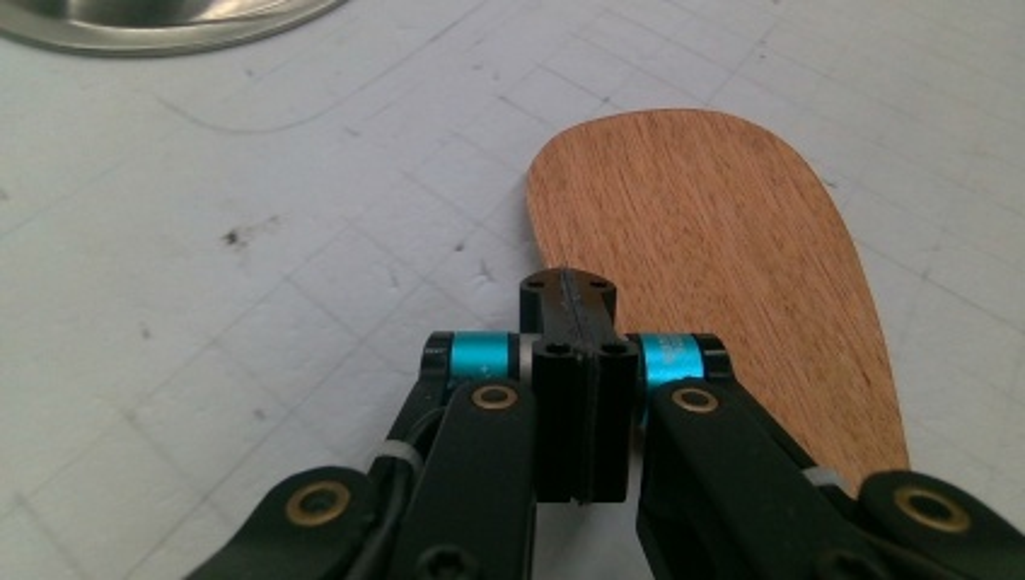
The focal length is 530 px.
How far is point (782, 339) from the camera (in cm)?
10.1
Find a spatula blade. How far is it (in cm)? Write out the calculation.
Position in the image: (714, 242)
Edges: (559, 136), (888, 365)
Apparent size = sqrt((888 - 559)^2 + (365 - 136)^2) = 401 px
Real size ≈ 8.8 cm
Distance = focal length * real size / apparent size = 530 * 8.8 / 401 = 11.6 cm
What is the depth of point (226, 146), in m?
0.136
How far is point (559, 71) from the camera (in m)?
0.160
